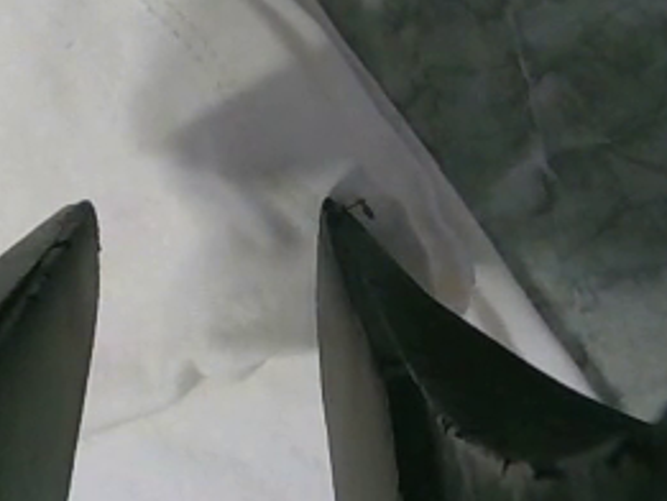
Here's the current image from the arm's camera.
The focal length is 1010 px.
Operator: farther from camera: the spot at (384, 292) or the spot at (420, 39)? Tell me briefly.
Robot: The spot at (420, 39) is deeper.
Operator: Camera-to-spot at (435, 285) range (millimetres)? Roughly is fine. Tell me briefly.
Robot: Roughly 150 millimetres.
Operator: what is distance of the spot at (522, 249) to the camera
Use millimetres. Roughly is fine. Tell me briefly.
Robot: 148 millimetres from the camera.
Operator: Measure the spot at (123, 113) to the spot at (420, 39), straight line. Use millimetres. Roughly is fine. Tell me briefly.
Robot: Best guess: 48 millimetres.
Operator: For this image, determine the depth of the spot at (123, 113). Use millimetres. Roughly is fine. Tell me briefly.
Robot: Estimated at 152 millimetres.
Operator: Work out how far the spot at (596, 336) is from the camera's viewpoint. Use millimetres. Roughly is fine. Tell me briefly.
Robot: 152 millimetres, roughly.
